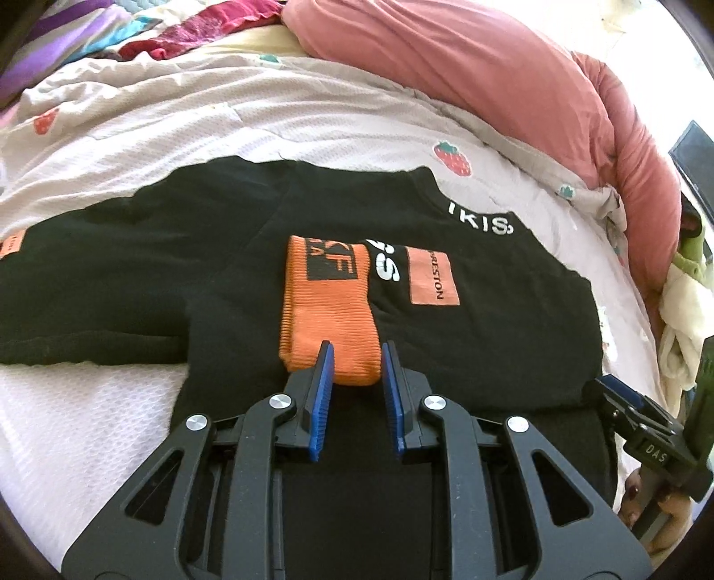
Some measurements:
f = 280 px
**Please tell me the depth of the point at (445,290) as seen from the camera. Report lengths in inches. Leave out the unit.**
7.8

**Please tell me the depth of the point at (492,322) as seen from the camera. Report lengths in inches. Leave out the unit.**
7.8

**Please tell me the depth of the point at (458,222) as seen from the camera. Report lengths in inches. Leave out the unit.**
9.7

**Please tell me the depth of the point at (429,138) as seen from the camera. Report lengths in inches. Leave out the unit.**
13.0

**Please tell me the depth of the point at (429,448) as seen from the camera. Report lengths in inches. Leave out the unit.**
2.4

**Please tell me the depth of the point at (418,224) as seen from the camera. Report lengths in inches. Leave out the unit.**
8.8

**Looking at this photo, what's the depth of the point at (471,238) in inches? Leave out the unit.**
9.5

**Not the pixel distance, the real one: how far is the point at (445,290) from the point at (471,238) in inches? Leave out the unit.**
3.0

